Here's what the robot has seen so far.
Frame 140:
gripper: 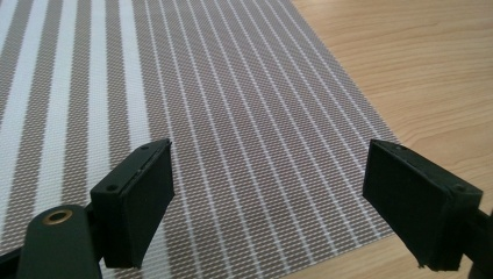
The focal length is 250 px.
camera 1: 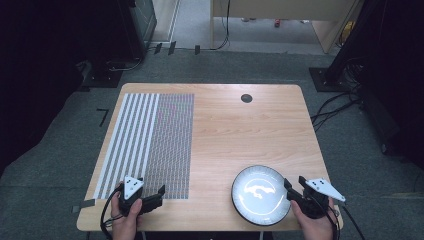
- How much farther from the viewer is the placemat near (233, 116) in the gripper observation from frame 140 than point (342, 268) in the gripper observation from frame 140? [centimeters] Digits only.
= 4.4
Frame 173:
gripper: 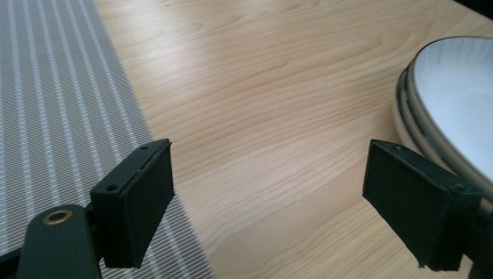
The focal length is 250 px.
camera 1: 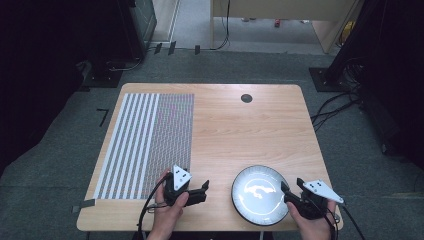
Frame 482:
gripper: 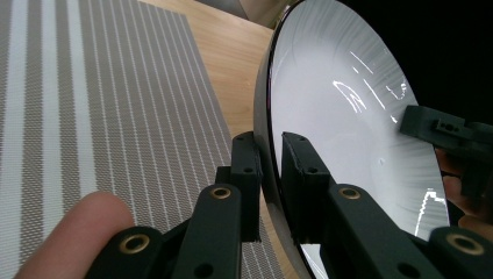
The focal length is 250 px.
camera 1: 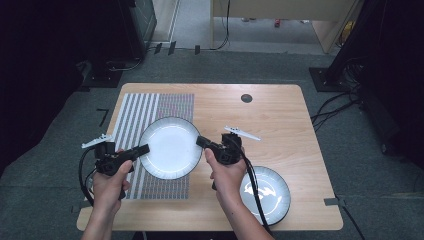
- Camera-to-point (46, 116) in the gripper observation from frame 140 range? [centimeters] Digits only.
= 15.0
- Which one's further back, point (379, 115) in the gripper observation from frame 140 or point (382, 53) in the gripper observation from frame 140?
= point (382, 53) in the gripper observation from frame 140
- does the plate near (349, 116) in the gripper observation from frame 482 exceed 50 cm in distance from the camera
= no
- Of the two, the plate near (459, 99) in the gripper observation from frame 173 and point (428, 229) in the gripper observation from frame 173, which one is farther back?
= plate near (459, 99) in the gripper observation from frame 173
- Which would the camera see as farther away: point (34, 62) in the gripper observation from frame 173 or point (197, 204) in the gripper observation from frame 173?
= point (34, 62) in the gripper observation from frame 173
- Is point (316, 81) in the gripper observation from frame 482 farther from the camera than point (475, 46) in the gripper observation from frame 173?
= no
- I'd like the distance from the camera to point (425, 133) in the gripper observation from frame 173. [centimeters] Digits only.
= 15.0
